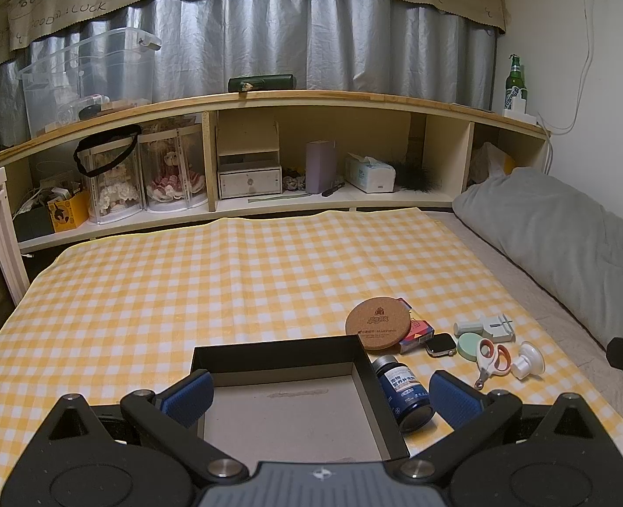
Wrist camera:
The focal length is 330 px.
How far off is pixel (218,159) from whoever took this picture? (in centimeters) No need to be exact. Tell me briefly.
Pixel (218,159) lies at roughly 83 cm from the camera.

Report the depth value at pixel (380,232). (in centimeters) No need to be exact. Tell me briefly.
The z-distance from the camera to pixel (380,232) is 73 cm.

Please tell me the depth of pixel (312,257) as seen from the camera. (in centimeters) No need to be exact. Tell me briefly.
Pixel (312,257) lies at roughly 64 cm from the camera.

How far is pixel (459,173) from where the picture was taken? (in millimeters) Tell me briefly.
Pixel (459,173) appears at a camera distance of 859 mm.

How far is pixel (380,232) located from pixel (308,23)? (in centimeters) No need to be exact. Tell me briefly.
Measured point to point, pixel (380,232) and pixel (308,23) are 73 cm apart.

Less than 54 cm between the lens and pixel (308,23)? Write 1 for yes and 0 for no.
0

